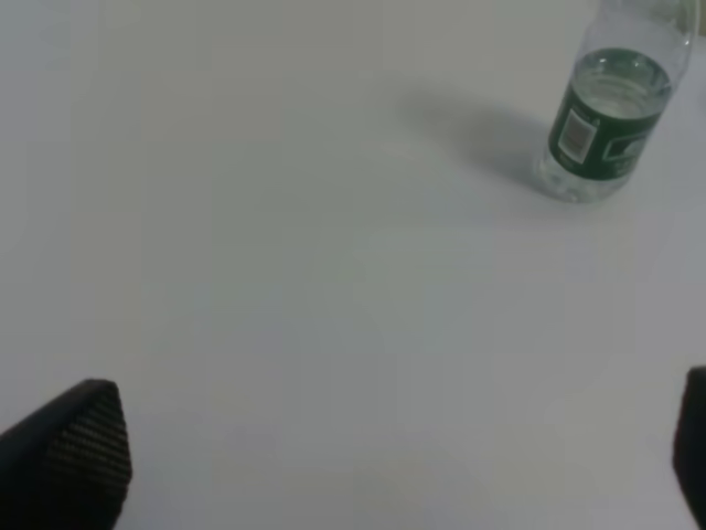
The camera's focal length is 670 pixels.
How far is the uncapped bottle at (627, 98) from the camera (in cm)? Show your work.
True span ≈ 5.2 cm
Endpoints: (569, 77), (663, 112)
Apparent span = √((663 − 569)² + (112 − 77)²) = 100 px
Depth = focal length × true span ÷ apparent span = 670 × 5.2 ÷ 100 = 34.8 cm
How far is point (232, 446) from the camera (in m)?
0.321
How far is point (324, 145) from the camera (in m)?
0.454
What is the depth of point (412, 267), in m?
0.389
